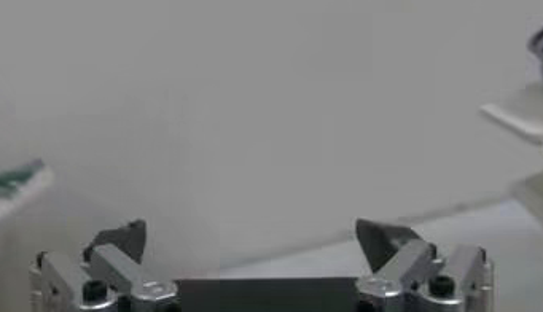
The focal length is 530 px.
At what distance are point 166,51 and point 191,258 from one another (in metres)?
0.280

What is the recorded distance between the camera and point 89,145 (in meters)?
0.679

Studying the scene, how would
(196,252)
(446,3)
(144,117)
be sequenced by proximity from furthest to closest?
(196,252) → (144,117) → (446,3)

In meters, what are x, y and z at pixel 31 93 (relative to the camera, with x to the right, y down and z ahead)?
(-0.318, -0.082, 0.661)

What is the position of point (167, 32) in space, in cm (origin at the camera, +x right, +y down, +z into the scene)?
(-12.8, -15.2, 63.1)

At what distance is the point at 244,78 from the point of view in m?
0.644

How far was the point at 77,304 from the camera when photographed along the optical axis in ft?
0.492

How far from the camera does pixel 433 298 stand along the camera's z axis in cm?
16.0

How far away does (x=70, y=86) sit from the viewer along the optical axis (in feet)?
2.153

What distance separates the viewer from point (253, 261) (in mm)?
709

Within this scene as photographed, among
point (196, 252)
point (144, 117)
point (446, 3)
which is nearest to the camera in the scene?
point (446, 3)

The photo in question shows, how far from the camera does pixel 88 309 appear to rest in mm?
148

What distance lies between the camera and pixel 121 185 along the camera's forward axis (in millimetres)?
692

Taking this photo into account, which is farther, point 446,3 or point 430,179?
point 430,179

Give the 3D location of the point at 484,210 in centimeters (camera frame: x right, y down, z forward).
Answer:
(24.7, 6.2, 64.7)

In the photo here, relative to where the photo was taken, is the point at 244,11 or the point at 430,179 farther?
the point at 430,179

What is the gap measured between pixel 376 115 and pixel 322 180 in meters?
0.105

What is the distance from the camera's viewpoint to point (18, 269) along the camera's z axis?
0.737 metres

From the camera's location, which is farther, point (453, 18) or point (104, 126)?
point (104, 126)

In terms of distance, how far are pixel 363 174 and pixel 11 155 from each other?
46.8 centimetres

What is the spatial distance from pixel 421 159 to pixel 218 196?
0.256 m

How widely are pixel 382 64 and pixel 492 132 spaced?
15.3 centimetres

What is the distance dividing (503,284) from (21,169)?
489 mm
